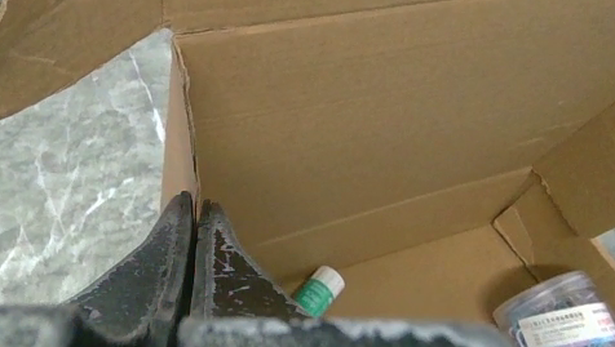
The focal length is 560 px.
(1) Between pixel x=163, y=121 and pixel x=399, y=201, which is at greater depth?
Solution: That would be pixel x=163, y=121.
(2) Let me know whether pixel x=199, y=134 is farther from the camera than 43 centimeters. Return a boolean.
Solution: false
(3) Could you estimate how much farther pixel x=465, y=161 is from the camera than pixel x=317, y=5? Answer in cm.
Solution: Pixel x=465, y=161 sits 15.5 centimeters further back.
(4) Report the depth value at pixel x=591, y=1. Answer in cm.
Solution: Roughly 20.3 centimeters.
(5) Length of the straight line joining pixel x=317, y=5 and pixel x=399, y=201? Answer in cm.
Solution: That's roughly 18.8 centimeters.
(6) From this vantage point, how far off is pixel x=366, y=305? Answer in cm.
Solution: The depth is 36.9 centimeters.
